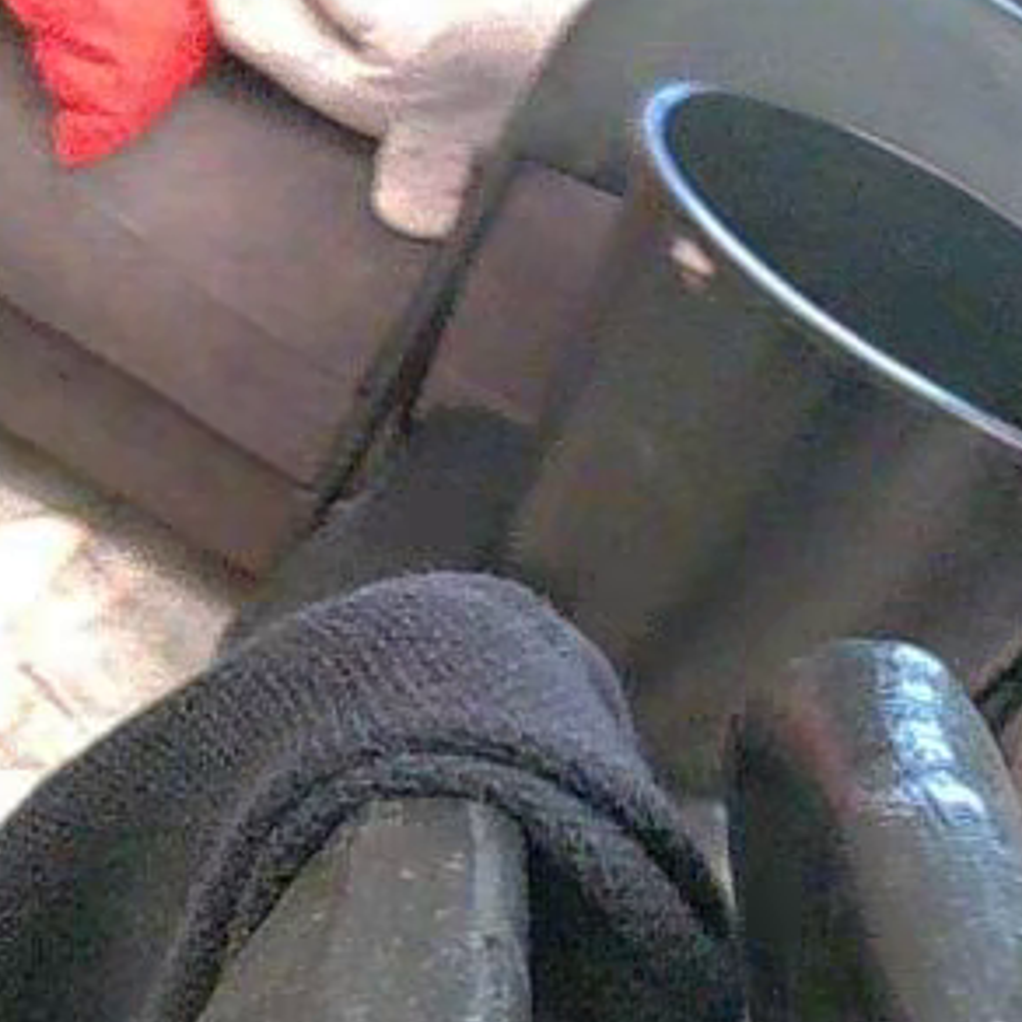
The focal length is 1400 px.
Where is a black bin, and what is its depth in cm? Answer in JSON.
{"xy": [852, 411], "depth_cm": 53.6}
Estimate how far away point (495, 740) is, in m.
0.08
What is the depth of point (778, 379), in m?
0.55
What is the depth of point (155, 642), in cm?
113.6
